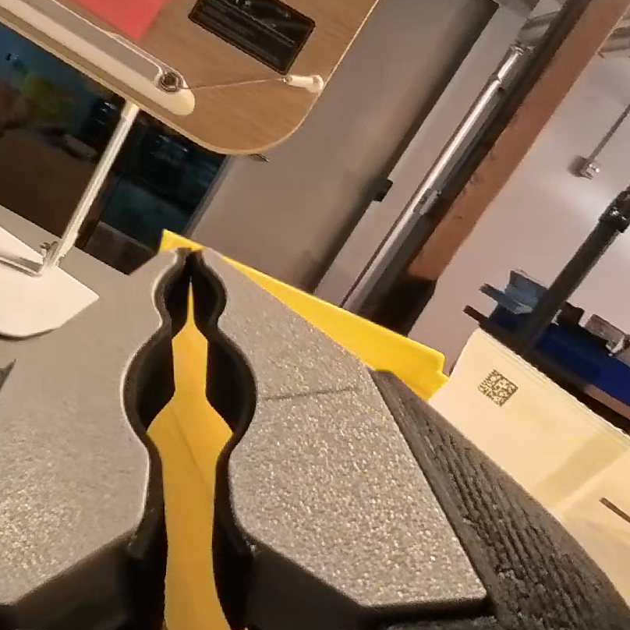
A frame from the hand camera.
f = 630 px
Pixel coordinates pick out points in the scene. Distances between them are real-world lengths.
From the spot at x=210, y=313 to the spot at x=253, y=580 it is 6 centimetres.
Comparing the spot at x=84, y=329 and the spot at x=440, y=5, the smaller distance from the camera belongs to the spot at x=84, y=329.
The estimated distance from the spot at x=440, y=5 to the spot at x=459, y=296 is 202 centimetres.
distance from the spot at x=499, y=170 to the spot at x=216, y=441 is roughly 296 centimetres
The estimated depth of the spot at x=499, y=170 from the camera is 297 centimetres.
